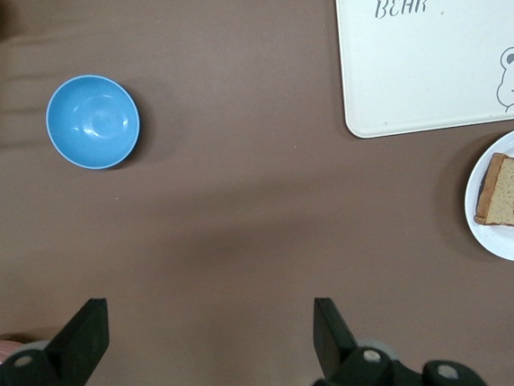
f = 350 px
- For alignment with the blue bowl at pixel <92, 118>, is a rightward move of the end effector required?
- no
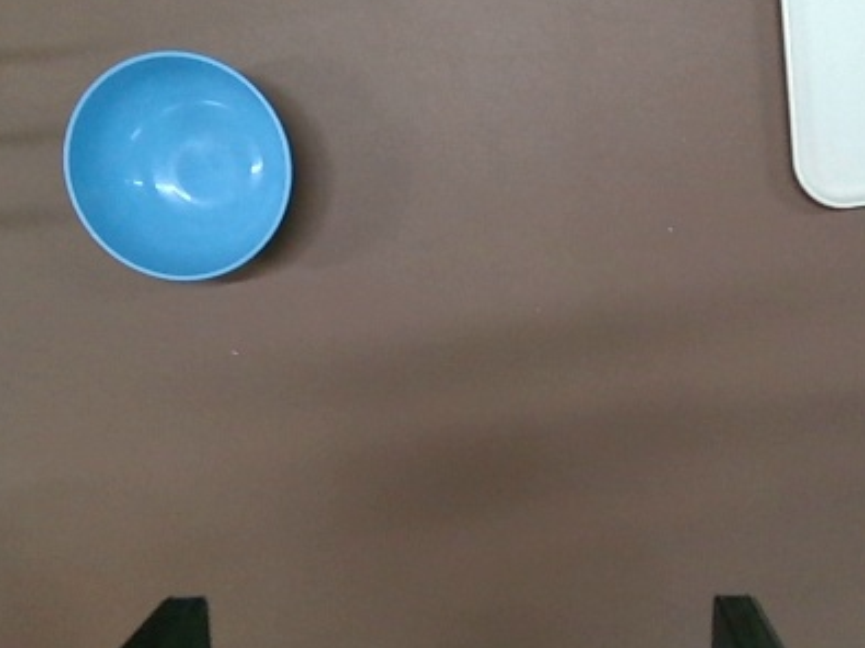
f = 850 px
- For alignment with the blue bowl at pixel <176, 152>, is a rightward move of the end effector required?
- no
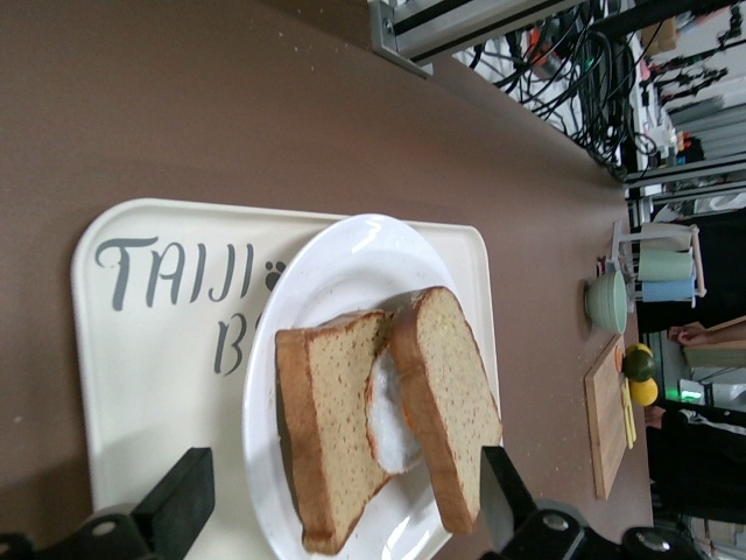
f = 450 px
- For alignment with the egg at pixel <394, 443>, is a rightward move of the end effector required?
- yes
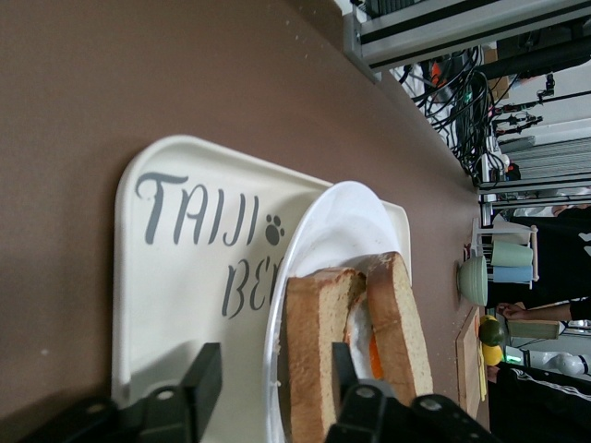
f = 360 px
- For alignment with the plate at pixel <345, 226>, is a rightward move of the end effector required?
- yes
